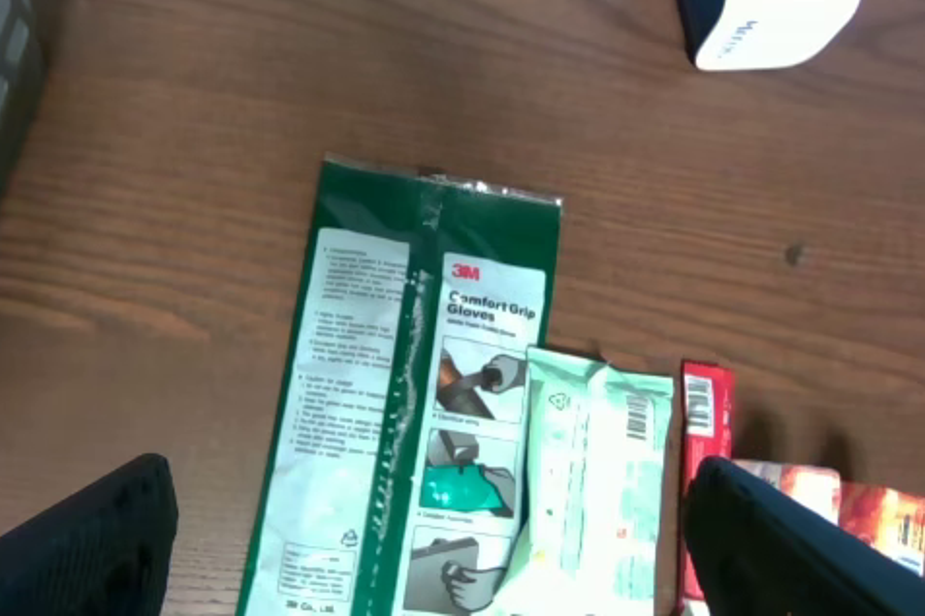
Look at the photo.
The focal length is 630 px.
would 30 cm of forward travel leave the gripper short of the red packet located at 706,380 No.
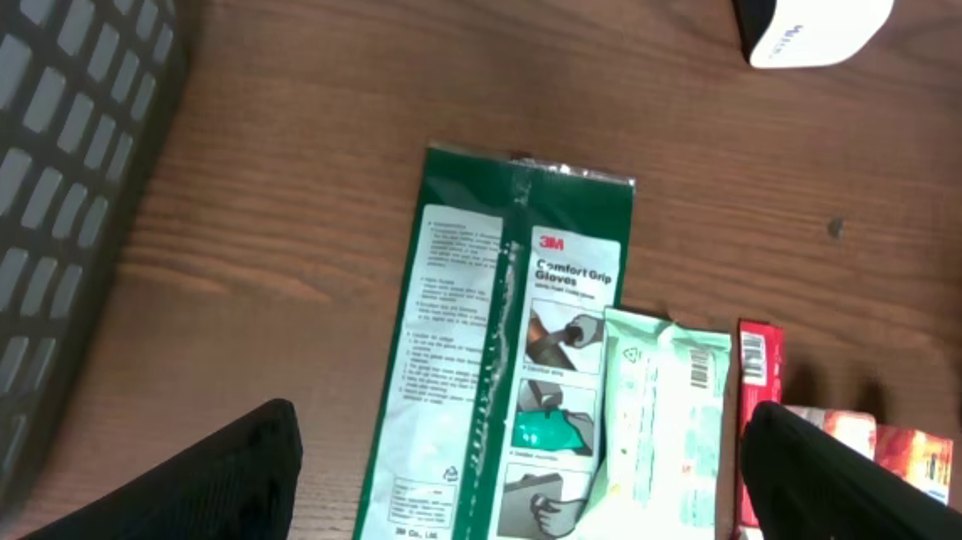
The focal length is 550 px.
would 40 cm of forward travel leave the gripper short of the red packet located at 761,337 No.
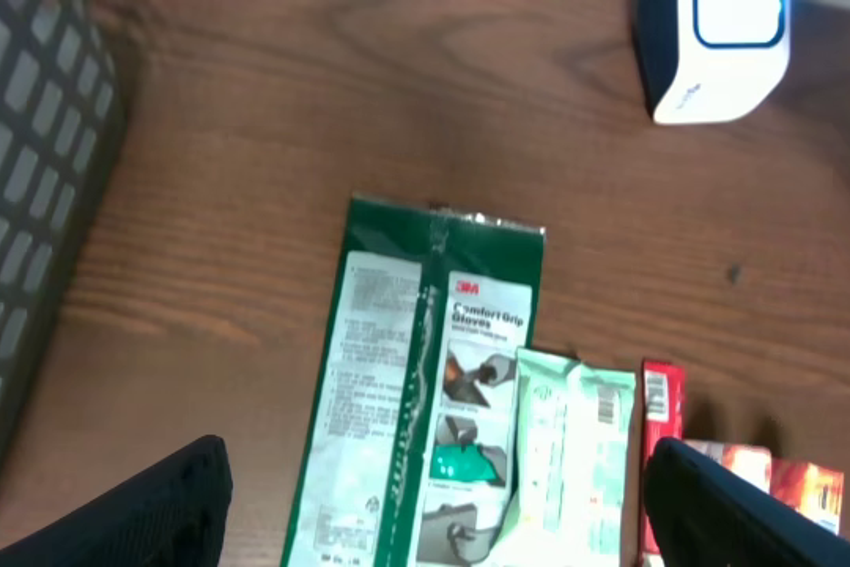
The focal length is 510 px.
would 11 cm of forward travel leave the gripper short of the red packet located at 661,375 Yes.
